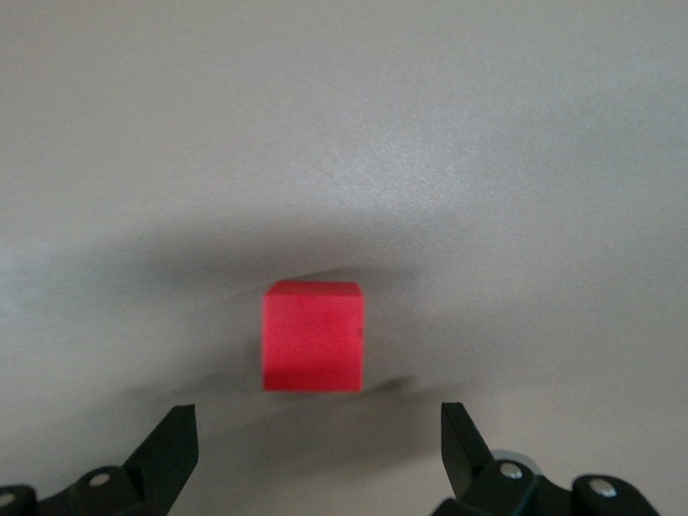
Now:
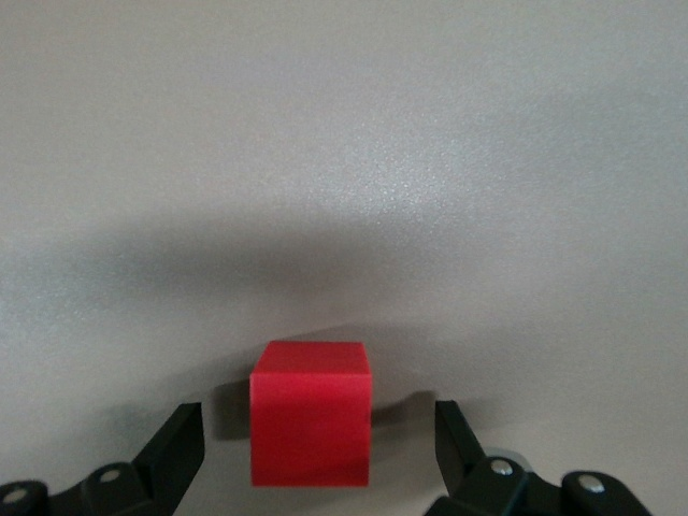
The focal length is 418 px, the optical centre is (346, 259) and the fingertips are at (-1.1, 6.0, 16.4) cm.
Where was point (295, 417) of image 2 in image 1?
[300, 331]
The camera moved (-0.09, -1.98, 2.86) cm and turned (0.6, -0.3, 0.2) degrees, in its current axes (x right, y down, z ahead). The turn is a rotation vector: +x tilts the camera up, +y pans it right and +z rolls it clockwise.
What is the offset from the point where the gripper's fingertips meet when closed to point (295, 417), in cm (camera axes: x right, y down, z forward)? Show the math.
In image 1: (300, 331)
Lens distortion: small
Corrected for the turn = (300, 331) rotated by (-0.6, 0.3, -0.2) degrees = (302, 336)
Parallax in y = 336 - 417 = -81 px
Pixels from centre = 336 - 259 = 77 px
Depth = (focal length * move down - pixels from centre * move ahead) / parallax = (418 * (-1.98) - 77 * 2.86) / (-81) = (-827.64 - 220.22) / (-81) = -1047.86 / (-81) = 12.9 cm
Right of the camera = (x - centre x) * depth / focal length = (295 - 346) * 12.9 / 418 = -1.6 cm
Down from the camera = (y - centre y) * depth / focal length = (417 - 259) * 12.9 / 418 = 4.9 cm
Offset = (right, down, depth) - fingertips = (-1.6, 4.9, 12.9) - (-1.1, 6.0, 16.4) = (-0.5, -1.1, -3.5) cm
Would closing now pinch that exact spot? maybe
